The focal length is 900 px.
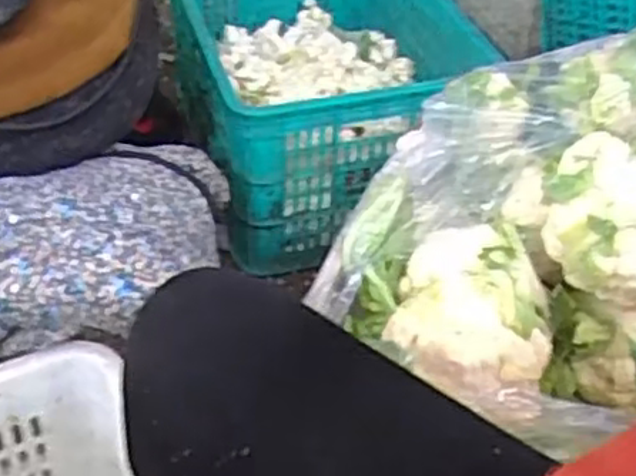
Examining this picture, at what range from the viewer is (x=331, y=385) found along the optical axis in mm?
503

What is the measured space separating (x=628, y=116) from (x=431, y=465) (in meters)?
0.502

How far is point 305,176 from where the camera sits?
3.631ft

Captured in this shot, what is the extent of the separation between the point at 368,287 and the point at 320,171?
1.104 feet

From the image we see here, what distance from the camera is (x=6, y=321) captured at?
66.1 centimetres

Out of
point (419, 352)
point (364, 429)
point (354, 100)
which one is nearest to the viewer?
point (364, 429)

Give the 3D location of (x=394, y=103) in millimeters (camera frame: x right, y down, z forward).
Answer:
(87, -155, 1029)

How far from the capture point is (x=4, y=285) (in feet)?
2.121

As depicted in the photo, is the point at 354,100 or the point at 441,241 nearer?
the point at 441,241

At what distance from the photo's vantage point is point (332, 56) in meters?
1.260

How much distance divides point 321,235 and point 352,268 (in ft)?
1.217

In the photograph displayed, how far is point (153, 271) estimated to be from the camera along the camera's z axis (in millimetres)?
671

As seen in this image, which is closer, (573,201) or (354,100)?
(573,201)

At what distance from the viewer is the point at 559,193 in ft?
2.693

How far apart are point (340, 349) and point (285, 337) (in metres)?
0.031

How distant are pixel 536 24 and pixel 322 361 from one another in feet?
3.715

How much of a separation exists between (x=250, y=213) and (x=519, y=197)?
1.172ft

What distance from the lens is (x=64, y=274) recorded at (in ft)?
2.129

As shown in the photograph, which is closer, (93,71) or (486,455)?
(486,455)

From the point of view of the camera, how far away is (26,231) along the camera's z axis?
676mm

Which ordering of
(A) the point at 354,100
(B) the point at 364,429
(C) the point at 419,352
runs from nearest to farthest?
(B) the point at 364,429 < (C) the point at 419,352 < (A) the point at 354,100

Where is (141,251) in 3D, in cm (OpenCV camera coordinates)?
(-13.3, 1.0, 67.8)

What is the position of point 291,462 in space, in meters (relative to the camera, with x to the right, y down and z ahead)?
(-0.015, 0.117, 0.491)
